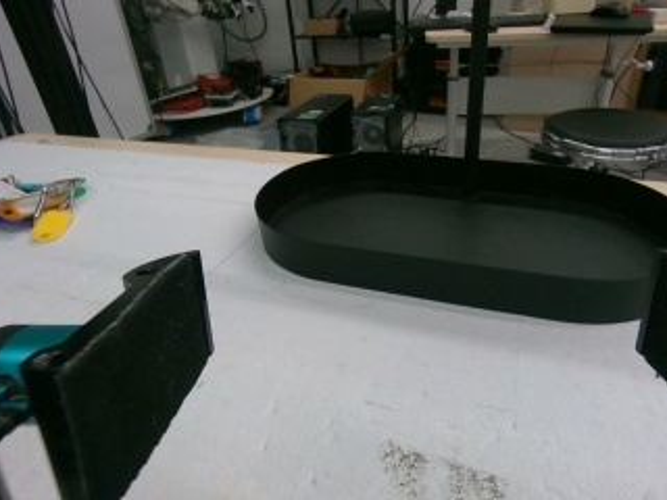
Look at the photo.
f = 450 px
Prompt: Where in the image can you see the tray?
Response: (476, 236)

